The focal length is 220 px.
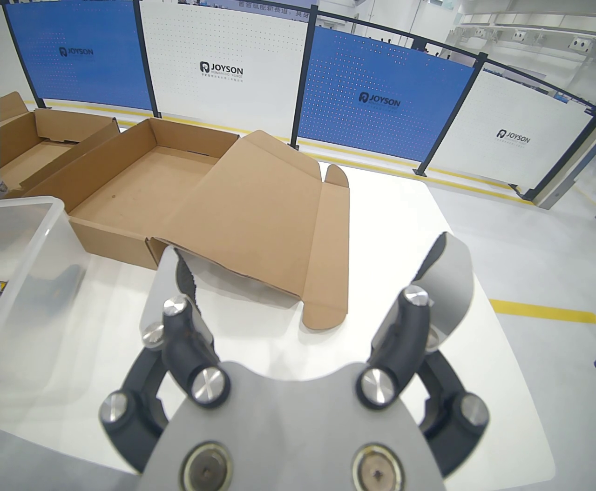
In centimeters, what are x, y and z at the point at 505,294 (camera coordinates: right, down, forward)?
(137.6, 38.1, 139.3)

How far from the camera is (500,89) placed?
1821mm

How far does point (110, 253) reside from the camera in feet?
0.974

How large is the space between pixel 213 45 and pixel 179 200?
223.7cm

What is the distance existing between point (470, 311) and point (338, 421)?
0.396 meters

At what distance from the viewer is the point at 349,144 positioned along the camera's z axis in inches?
94.81

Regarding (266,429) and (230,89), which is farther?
(230,89)

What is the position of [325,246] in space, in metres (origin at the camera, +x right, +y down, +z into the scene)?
(0.050, 0.018, 0.381)

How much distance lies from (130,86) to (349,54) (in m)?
2.167

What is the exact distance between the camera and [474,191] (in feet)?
7.572

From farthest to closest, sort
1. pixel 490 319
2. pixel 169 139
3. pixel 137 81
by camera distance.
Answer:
pixel 137 81 > pixel 169 139 > pixel 490 319

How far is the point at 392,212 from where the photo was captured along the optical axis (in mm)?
486

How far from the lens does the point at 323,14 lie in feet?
5.582

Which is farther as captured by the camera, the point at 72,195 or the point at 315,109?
the point at 315,109

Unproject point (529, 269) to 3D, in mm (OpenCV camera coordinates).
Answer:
(1767, 257, 1586)

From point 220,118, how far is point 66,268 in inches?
98.71

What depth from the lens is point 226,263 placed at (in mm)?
282

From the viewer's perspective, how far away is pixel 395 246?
1.361ft

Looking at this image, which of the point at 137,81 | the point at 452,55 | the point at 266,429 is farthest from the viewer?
the point at 137,81

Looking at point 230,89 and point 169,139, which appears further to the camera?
point 230,89

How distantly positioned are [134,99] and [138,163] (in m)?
2.580

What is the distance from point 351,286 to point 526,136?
117.66 inches

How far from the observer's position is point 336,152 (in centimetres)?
245.3
